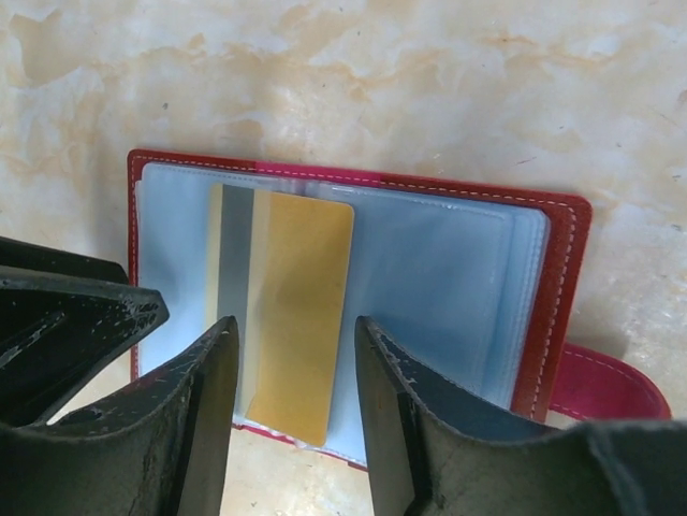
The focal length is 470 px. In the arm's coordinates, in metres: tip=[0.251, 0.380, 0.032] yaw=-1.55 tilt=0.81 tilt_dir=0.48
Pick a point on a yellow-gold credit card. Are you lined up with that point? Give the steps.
Yellow-gold credit card: at (279, 233)
Spot straight below the gripper: (307, 318)
Offset right in the image ≈ -0.009 m
Offset up in the image ≈ 0.028 m
Image right, in the arm's axes = (cos(yaw), sin(yaw)) = (cos(-1.55), sin(-1.55)) = (0.021, -1.000)
Image up, in the arm's axes = (-sin(yaw), cos(yaw)) = (1.000, 0.021)
Move = offset right × image right + offset up × image up = -0.009 × (0.021, -1.000) + 0.028 × (1.000, 0.021) = (0.028, 0.010) m
Target = tip + move = (0.251, 0.380) + (0.028, 0.010) = (0.279, 0.390) m
Length of the move = √(0.028² + 0.010²) = 0.030 m
Lined up (within 0.02 m)? 0.030 ≥ 0.02, so no
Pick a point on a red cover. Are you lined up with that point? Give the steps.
Red cover: at (604, 389)
Spot straight below the gripper: (307, 318)
Offset right in the image ≈ 0.088 m
Offset up in the image ≈ -0.012 m
Image right, in the arm's axes = (cos(yaw), sin(yaw)) = (cos(-1.55), sin(-1.55)) = (0.021, -1.000)
Image up, in the arm's axes = (-sin(yaw), cos(yaw)) = (1.000, 0.021)
Move = offset right × image right + offset up × image up = 0.088 × (0.021, -1.000) + (-0.012) × (1.000, 0.021) = (-0.010, -0.088) m
Target = tip + move = (0.251, 0.380) + (-0.010, -0.088) = (0.241, 0.292) m
Length of the move = √((-0.010)² + (-0.088)²) = 0.089 m
Lined up (within 0.02 m)? 0.089 ≥ 0.02, so no
